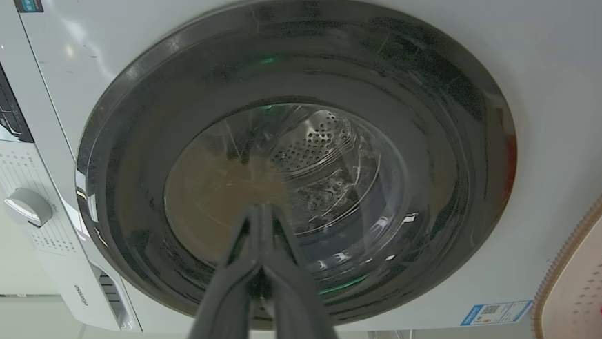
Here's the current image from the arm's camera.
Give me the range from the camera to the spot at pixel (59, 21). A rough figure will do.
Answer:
Its depth is about 0.31 meters.
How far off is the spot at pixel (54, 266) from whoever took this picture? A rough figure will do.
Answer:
Roughly 0.47 meters.
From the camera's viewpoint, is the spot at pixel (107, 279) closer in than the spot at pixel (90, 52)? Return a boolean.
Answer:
false
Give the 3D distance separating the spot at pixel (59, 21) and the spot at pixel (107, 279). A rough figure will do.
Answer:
Best guess: 0.37 meters.
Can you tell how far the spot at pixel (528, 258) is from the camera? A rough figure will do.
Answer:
Maybe 0.54 meters.
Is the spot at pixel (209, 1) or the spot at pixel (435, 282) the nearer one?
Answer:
The spot at pixel (209, 1) is closer to the camera.
